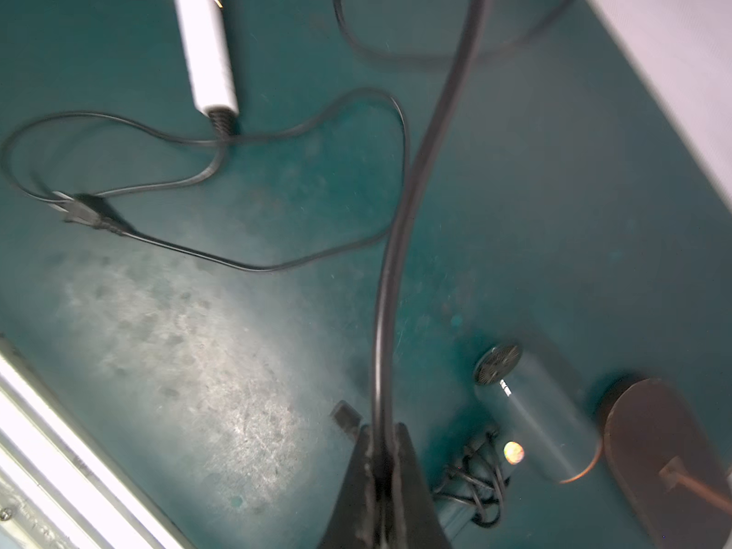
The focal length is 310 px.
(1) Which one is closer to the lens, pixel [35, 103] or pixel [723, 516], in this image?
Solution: pixel [35, 103]
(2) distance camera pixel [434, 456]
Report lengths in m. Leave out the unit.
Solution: 0.348
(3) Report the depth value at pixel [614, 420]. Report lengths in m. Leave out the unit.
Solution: 0.352
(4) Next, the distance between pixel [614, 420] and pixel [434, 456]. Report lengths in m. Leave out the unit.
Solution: 0.214
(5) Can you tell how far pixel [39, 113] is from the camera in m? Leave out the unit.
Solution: 0.315
